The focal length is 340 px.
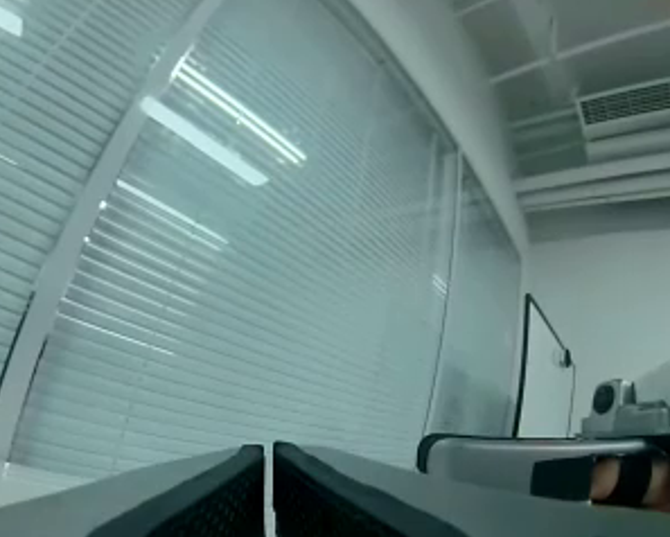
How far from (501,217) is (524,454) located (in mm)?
1757

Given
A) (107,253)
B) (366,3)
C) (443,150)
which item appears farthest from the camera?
(443,150)

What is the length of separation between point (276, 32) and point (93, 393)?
0.82 metres

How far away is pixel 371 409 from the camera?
0.83 m

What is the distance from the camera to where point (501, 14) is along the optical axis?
1.65 metres

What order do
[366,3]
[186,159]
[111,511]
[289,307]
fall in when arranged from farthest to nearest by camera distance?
[366,3] → [289,307] → [186,159] → [111,511]

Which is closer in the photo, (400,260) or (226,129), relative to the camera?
(226,129)

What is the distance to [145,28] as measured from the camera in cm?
44.7

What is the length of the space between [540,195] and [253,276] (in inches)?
86.06

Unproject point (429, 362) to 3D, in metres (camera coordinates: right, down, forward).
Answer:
(0.303, 0.291, 1.067)

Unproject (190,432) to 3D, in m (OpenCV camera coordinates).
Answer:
(-0.221, 0.265, 0.476)

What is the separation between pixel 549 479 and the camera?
131 mm

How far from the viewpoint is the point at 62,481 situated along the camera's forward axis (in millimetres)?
303

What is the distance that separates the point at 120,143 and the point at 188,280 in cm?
23.6

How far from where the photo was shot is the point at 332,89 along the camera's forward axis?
2.689ft

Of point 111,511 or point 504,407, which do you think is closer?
point 111,511

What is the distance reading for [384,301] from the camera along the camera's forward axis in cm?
89.3

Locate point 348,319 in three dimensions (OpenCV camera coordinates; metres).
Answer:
(0.032, 0.115, 0.779)

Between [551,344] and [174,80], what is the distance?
1.46 meters

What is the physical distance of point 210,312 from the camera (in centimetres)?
52.2

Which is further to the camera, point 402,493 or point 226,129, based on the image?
point 226,129

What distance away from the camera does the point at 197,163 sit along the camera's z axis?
1.705 ft

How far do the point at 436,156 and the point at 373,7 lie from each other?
1.866ft
